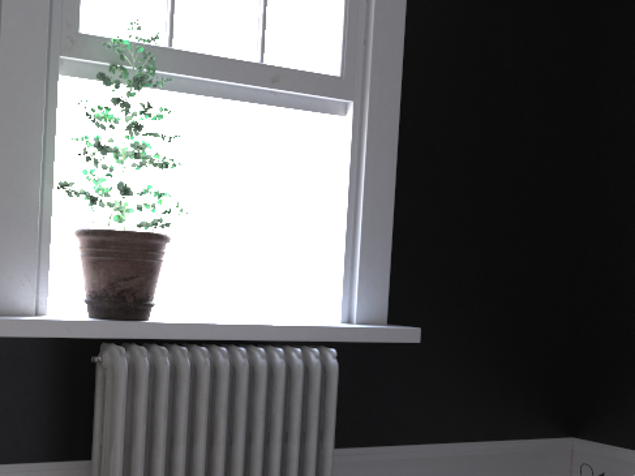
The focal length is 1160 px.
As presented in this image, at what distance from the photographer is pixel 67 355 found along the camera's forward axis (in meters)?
4.57

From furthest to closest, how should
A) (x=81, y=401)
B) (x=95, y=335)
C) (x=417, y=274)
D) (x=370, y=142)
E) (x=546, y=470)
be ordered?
(x=546, y=470)
(x=417, y=274)
(x=370, y=142)
(x=81, y=401)
(x=95, y=335)

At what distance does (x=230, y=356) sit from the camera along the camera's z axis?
4634 mm

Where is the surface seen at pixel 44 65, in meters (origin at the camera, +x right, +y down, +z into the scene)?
(-1.02, -0.64, 4.37)

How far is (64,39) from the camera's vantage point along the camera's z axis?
444cm

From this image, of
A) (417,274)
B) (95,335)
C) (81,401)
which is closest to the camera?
(95,335)

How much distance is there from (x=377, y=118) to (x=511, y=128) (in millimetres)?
948

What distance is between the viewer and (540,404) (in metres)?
5.99

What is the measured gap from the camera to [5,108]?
4.29 meters

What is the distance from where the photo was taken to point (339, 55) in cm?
516

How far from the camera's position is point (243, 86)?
4929 millimetres

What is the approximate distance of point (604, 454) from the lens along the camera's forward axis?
5918mm

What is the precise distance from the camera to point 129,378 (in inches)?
174

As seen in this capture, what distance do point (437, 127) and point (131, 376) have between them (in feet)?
6.71

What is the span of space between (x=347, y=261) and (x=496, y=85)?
1.30 metres

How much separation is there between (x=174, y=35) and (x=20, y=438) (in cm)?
172

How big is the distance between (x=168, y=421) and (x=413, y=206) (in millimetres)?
1693

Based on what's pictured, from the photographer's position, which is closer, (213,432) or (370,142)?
(213,432)

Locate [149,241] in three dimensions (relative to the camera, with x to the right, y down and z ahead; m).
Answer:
(-0.64, 0.02, 4.39)

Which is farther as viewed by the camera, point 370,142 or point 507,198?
point 507,198

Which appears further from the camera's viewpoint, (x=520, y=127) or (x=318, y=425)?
(x=520, y=127)

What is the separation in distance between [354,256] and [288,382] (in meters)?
0.73

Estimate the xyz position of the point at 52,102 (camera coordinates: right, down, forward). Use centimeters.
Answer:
(-100, -51, 442)
